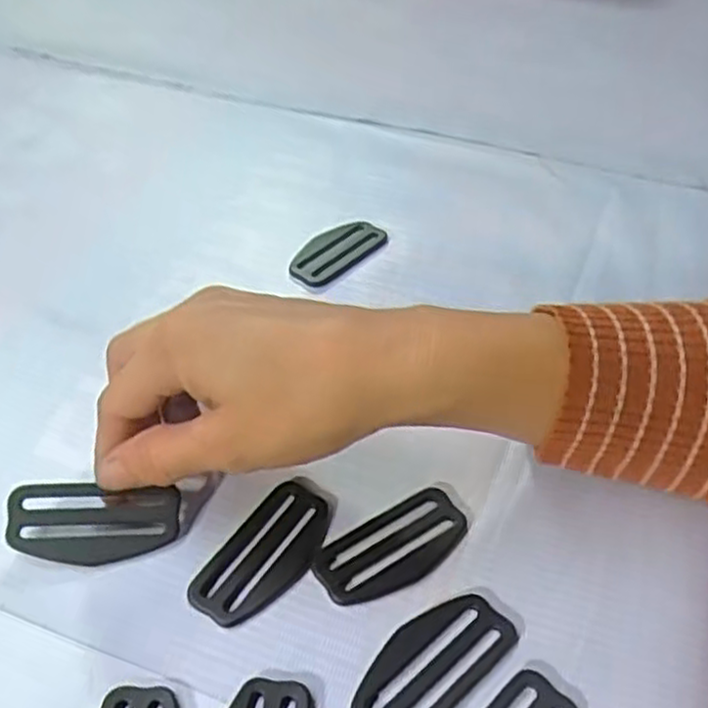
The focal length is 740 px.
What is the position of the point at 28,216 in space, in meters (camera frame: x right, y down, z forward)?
(-0.182, -0.077, 0.417)

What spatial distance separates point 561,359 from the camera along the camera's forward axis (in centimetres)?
23.7

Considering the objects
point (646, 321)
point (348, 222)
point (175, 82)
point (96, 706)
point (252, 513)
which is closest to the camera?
point (96, 706)

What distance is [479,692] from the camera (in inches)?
9.26

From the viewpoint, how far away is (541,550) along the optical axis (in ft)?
0.90

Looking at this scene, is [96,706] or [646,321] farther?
[646,321]

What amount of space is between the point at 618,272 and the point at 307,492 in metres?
0.24

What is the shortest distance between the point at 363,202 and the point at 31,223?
187mm

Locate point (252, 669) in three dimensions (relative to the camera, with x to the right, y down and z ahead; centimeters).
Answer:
(-3.3, 10.2, 24.0)

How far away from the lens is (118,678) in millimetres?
237

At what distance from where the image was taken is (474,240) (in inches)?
16.22

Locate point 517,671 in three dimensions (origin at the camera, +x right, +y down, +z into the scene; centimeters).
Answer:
(5.3, 10.2, 24.0)

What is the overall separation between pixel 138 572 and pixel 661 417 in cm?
18.8

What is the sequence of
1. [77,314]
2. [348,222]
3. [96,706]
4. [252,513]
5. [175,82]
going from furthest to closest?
[175,82], [348,222], [77,314], [252,513], [96,706]

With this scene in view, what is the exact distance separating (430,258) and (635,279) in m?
0.12

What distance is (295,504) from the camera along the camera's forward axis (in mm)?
282

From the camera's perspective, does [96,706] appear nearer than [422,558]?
Yes

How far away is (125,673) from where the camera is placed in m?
0.24

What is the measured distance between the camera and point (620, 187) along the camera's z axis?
0.46m

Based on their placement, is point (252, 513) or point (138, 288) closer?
point (252, 513)

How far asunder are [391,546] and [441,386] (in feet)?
0.24

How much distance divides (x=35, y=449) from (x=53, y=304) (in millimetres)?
92

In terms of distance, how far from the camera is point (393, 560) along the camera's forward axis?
0.27 m
